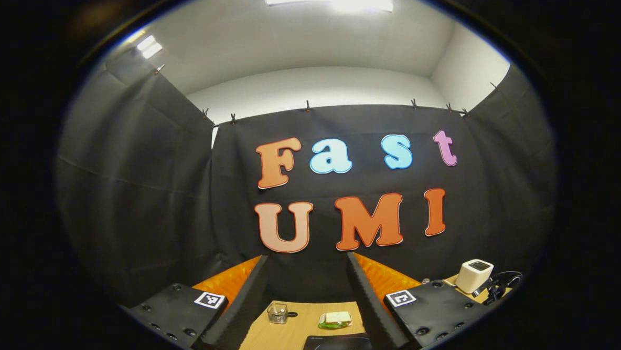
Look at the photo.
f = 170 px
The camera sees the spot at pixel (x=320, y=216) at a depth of 74.8 centimeters.
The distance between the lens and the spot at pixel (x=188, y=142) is 66.7 centimeters.
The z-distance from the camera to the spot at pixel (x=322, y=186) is 79.2 centimeters.
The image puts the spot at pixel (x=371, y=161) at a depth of 81.1 centimeters.
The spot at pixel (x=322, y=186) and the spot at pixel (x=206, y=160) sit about 67.2 centimeters from each other.
